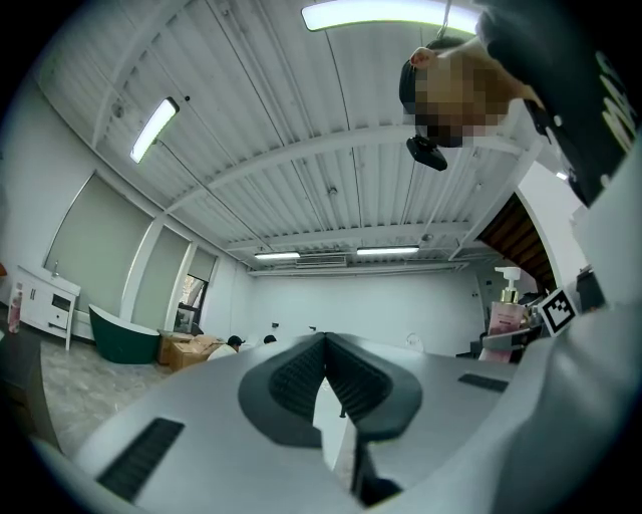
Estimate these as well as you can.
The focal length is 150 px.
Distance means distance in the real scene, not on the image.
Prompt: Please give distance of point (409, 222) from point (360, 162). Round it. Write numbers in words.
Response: One hundred forty-eight centimetres

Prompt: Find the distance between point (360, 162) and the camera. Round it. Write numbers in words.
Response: One hundred fifty-seven centimetres

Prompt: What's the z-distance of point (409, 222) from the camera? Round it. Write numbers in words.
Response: Two hundred forty-two centimetres

